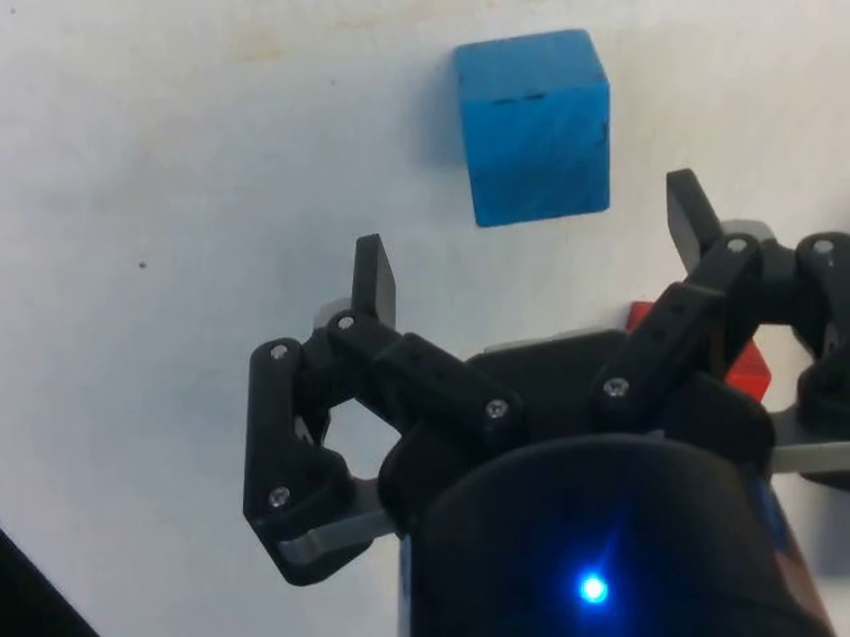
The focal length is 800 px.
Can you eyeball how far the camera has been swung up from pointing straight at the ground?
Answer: About 38°
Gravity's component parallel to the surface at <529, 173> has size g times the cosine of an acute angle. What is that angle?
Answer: About 87°
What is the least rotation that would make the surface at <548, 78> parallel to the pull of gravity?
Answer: About 0°
